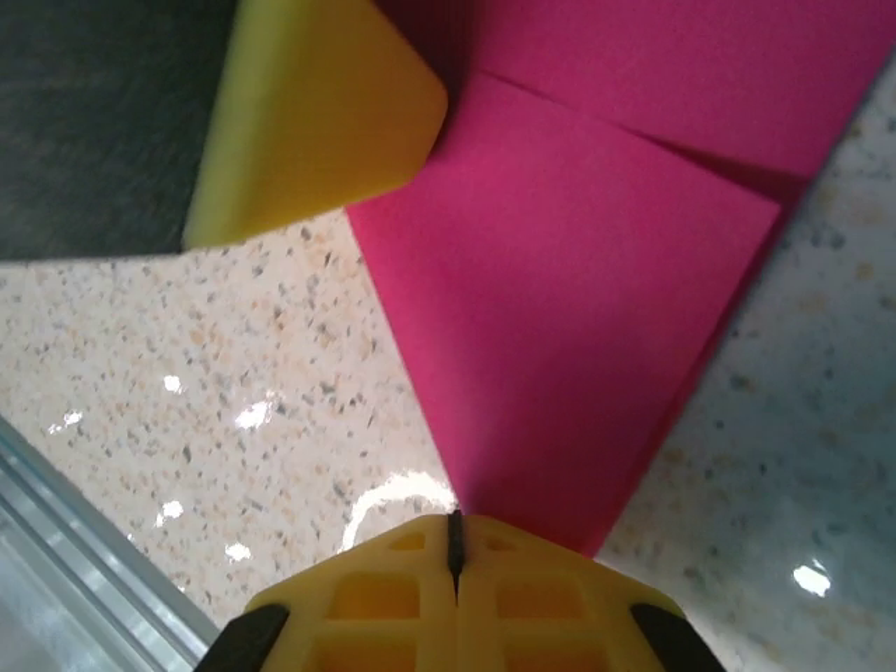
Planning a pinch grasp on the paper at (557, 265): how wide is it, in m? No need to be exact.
Around 0.06 m
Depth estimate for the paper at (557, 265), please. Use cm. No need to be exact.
Around 8 cm
